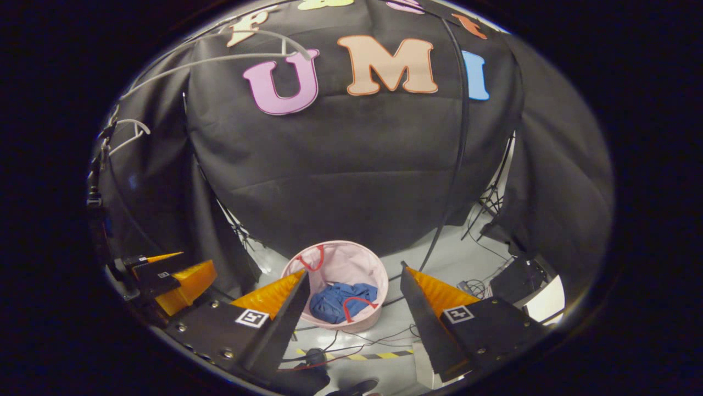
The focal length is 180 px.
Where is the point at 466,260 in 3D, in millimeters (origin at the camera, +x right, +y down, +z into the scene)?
(793, 466, 981)

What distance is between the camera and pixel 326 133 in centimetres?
59.4

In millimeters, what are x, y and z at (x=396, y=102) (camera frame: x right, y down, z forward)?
(153, -405, 520)

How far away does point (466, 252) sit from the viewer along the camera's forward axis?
3.378ft

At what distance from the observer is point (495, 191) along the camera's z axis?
86.1 cm

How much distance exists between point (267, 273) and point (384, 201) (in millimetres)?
991

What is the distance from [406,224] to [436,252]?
433 millimetres

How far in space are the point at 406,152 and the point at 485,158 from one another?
438mm

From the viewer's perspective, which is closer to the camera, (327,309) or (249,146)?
(249,146)

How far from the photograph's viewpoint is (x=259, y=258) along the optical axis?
3.798 feet

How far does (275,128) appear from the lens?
0.55 metres

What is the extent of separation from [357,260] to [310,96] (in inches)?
29.32

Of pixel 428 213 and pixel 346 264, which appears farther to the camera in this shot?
pixel 428 213

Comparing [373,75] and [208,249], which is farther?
[208,249]

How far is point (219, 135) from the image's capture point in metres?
0.51

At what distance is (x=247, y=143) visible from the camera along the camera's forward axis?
21.73 inches

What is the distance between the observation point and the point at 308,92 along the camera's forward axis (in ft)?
1.60
